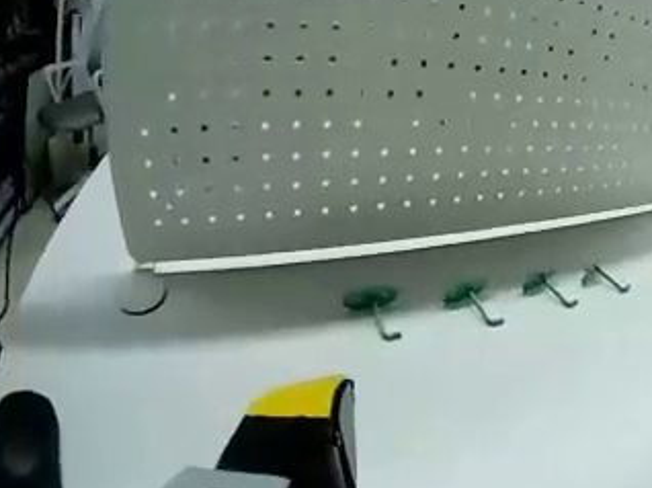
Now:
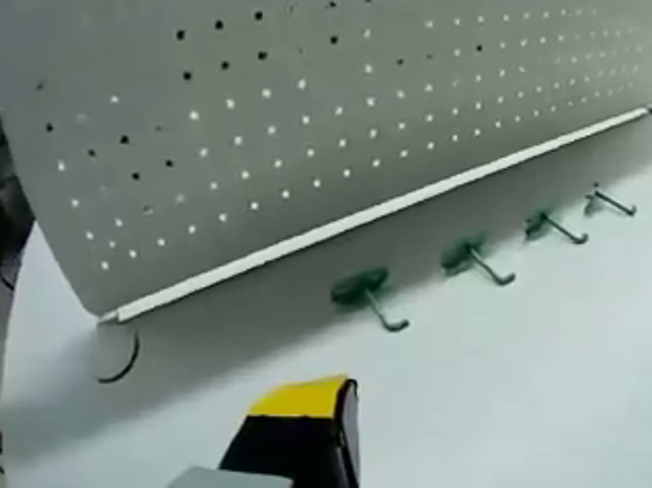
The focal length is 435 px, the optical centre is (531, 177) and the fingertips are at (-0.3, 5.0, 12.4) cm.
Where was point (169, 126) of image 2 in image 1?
[242, 127]
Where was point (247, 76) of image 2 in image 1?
[313, 106]
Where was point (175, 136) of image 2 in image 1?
[245, 137]
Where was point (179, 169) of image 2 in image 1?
[242, 165]
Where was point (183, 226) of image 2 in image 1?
[233, 212]
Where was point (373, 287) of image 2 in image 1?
[381, 303]
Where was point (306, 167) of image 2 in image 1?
[348, 192]
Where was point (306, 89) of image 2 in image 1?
[360, 128]
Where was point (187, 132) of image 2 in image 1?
[256, 137]
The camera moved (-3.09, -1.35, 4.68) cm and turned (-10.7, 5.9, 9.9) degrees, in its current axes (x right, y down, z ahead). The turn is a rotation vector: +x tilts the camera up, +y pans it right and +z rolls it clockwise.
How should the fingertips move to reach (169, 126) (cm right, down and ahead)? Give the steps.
Same point in image 1: (242, 127)
Lens distortion: too large to triangulate
Estimated depth: about 19.6 cm
Right of the camera: about -22.2 cm
Down from the camera: about -3.2 cm
From the fingertips = (right, down, depth) - fingertips = (-22.2, -3.2, 19.6) - (-0.3, 5.0, 12.4) = (-21.9, -8.2, 7.2) cm
If I closed now, would that point be between the fingertips? no
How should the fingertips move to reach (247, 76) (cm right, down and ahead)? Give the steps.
Same point in image 1: (313, 106)
Lens distortion: too large to triangulate
Estimated depth: about 22.5 cm
Right of the camera: about -17.9 cm
Down from the camera: about -6.3 cm
From the fingertips = (right, down, depth) - fingertips = (-17.9, -6.3, 22.5) - (-0.3, 5.0, 12.4) = (-17.6, -11.3, 10.1) cm
If I closed now, would that point be between the fingertips? no
